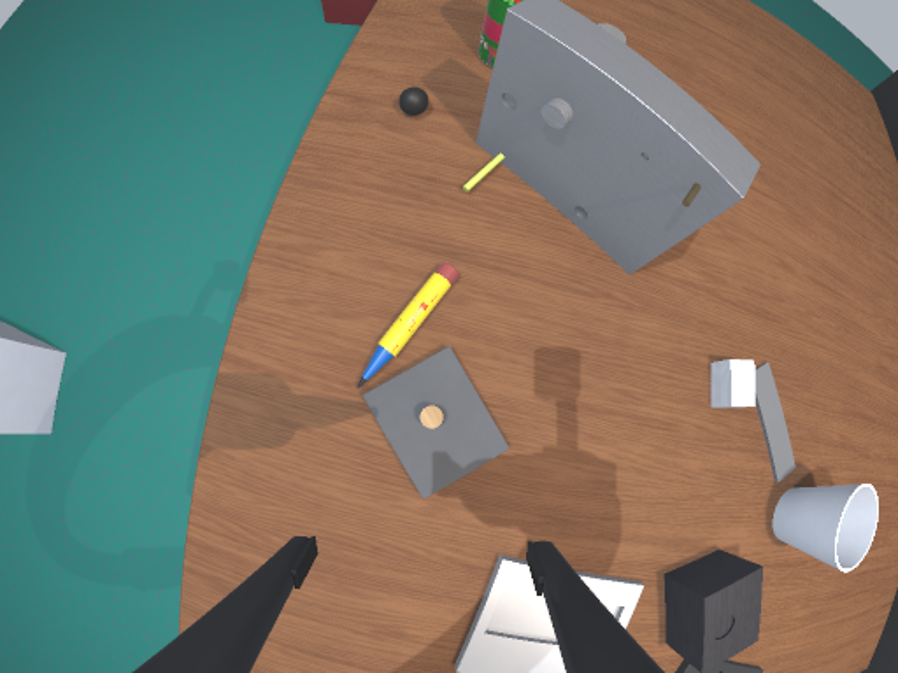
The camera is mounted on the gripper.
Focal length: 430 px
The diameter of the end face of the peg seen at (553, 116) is 20mm.
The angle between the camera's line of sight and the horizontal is 79°.
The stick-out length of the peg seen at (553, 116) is 10mm.
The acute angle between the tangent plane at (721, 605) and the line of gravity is 88°.
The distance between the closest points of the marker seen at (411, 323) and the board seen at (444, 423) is 6mm.
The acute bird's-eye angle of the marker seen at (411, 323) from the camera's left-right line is 53°.
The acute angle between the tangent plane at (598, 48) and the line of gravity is 90°.
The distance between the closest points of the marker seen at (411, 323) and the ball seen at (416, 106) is 154mm.
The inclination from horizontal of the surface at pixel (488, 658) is 0°.
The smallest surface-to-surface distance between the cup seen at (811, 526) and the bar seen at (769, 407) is 20mm.
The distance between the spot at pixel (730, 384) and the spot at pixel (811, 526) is 174mm.
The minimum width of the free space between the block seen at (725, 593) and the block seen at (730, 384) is 144mm.
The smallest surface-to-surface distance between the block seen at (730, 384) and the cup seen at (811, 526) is 125mm.
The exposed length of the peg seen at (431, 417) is 14mm.
